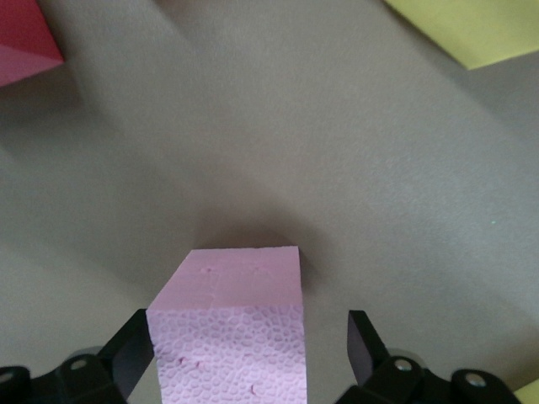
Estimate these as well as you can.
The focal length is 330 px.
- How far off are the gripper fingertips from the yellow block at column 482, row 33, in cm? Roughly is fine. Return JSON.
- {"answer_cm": 16}
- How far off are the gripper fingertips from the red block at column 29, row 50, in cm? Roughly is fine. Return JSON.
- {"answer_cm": 16}
